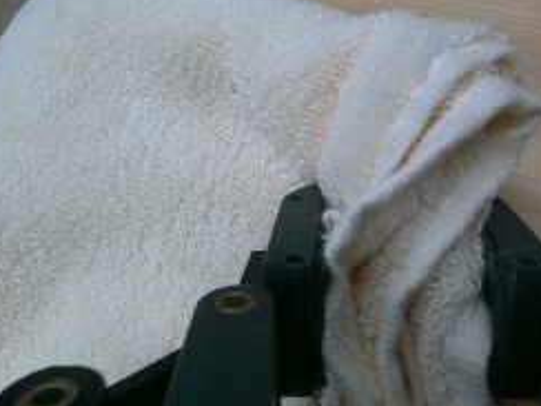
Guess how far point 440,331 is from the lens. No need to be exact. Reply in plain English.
Its depth is about 8 centimetres.
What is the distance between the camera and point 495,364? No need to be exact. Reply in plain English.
It's 7 centimetres away.
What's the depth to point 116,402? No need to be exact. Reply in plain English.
I'd estimate 7 centimetres.
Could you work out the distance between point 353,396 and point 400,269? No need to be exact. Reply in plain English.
I get 2 centimetres.
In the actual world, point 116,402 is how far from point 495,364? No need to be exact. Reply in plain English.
Somewhere around 6 centimetres.
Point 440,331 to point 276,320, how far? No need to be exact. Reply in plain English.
Close to 3 centimetres.
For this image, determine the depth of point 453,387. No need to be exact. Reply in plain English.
Close to 8 centimetres.
